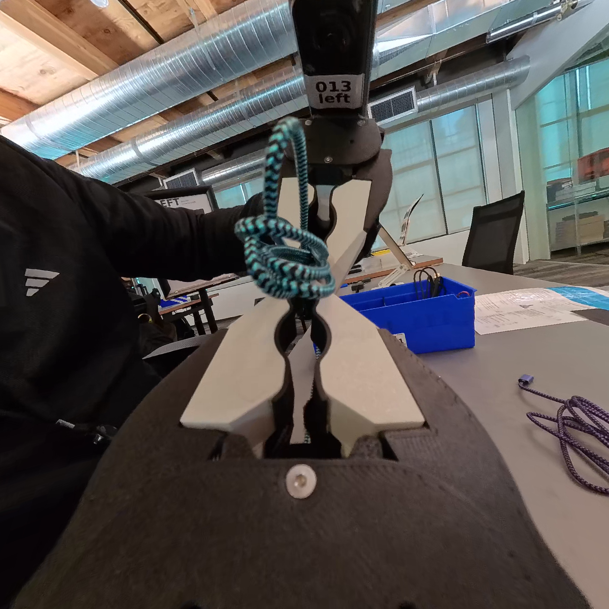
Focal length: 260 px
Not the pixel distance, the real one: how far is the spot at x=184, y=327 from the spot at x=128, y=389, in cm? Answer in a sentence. The Euclidean distance from the spot at x=184, y=327 to the spot at x=128, y=389 measures 317.6 centimetres.
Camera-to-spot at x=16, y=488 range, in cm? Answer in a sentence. Looking through the camera, the spot at x=16, y=488 is about 20.9 centimetres away.
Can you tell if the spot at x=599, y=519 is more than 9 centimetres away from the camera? yep
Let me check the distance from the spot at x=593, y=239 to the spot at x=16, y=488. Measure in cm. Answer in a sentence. The distance from the spot at x=593, y=239 to the spot at x=16, y=488 is 580.2 centimetres.
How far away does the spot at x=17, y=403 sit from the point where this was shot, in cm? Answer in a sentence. Along the camera's viewing axis, the spot at x=17, y=403 is 22.7 centimetres out.
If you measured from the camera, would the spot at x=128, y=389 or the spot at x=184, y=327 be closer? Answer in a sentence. In the comparison between the spot at x=128, y=389 and the spot at x=184, y=327, the closer to the camera is the spot at x=128, y=389.
